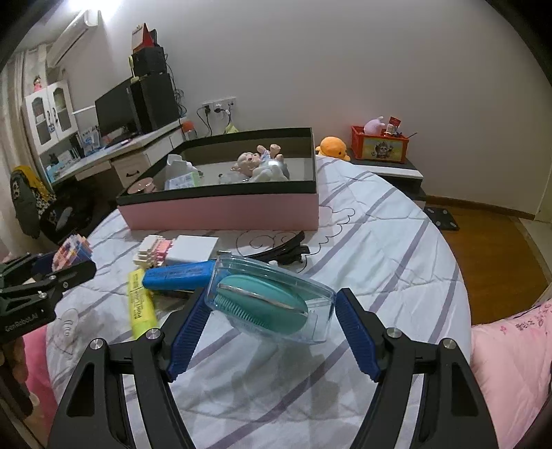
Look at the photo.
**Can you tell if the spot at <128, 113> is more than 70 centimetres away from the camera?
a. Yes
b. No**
a.

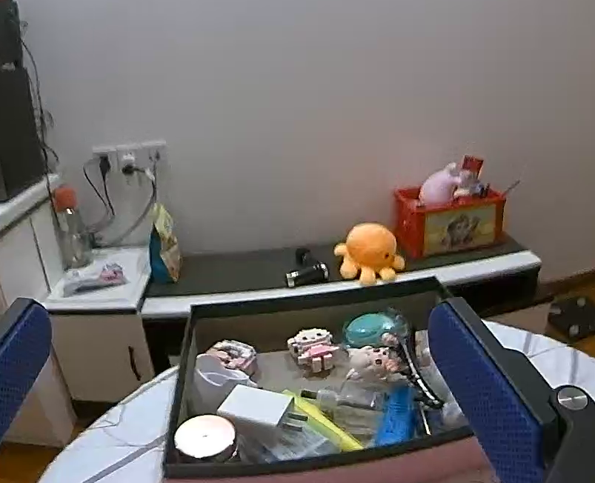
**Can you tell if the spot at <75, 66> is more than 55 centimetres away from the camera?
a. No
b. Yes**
b.

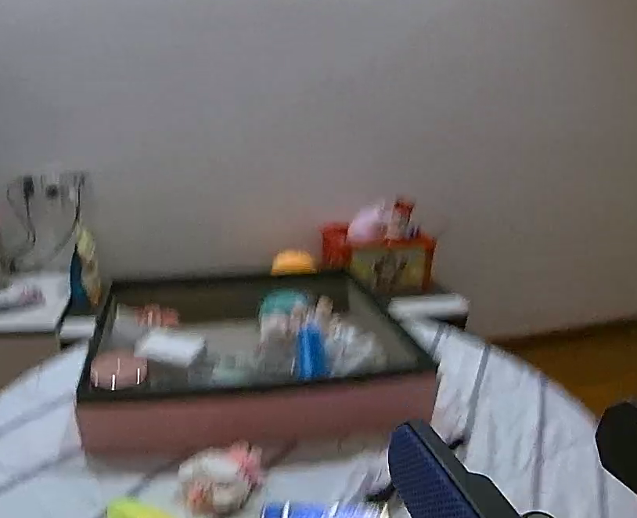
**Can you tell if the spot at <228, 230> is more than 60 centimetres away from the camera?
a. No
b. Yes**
b.

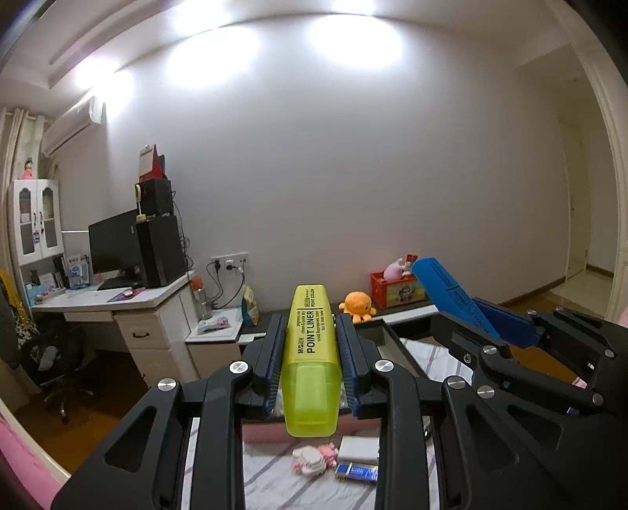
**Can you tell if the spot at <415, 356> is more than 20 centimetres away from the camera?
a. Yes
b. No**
a.

